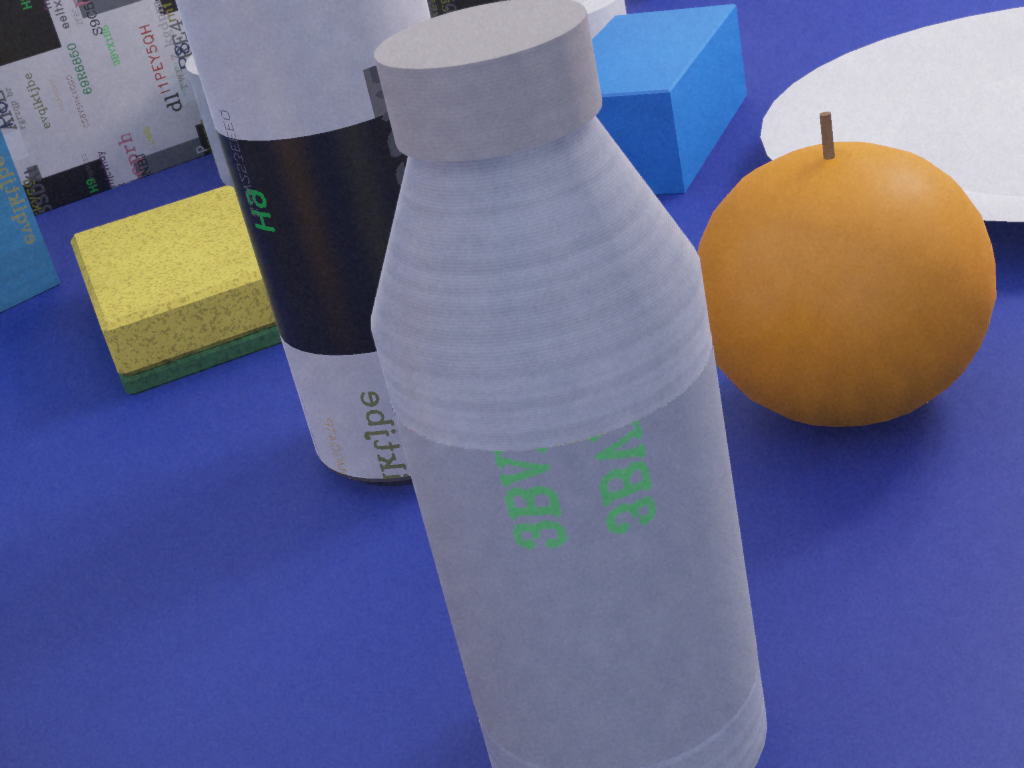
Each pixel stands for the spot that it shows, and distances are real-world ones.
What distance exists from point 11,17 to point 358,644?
371 millimetres

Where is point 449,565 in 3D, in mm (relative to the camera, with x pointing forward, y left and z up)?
(220, 10, -28)

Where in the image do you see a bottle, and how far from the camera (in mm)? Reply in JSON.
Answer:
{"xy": [560, 407], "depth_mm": 194}

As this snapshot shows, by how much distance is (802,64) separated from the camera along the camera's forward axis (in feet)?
1.849

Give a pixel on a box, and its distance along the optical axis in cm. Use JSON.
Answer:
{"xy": [670, 88], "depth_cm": 45.4}

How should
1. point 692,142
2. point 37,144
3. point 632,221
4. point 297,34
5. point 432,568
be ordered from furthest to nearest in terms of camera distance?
point 37,144, point 692,142, point 432,568, point 297,34, point 632,221

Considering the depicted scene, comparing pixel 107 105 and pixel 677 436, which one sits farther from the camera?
pixel 107 105

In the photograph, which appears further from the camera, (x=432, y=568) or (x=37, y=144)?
(x=37, y=144)

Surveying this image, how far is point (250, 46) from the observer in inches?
11.37

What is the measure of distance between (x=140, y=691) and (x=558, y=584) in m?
0.125

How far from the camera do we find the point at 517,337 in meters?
0.191

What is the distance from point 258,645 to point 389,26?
134 mm

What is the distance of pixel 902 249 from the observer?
11.43 inches

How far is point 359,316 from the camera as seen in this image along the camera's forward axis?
31.7 centimetres

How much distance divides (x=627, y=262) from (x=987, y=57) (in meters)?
0.359

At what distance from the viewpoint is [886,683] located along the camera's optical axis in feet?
0.829

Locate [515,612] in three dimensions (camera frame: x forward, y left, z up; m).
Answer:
(0.214, -0.001, -0.035)

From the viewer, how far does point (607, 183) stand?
0.639 feet

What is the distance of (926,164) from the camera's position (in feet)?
1.011
